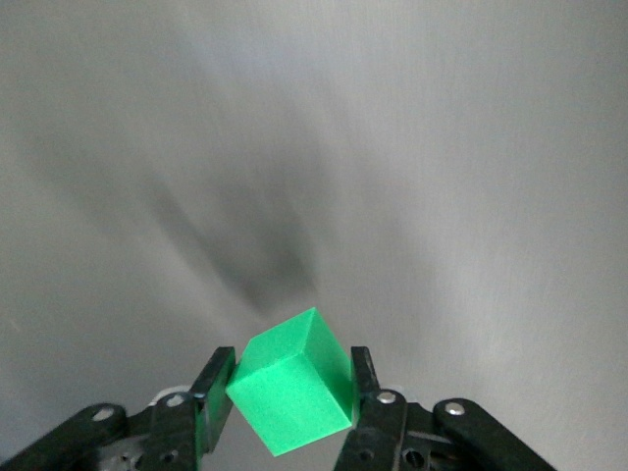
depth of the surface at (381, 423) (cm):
10
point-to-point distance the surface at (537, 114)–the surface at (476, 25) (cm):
5
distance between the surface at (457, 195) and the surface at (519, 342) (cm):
9
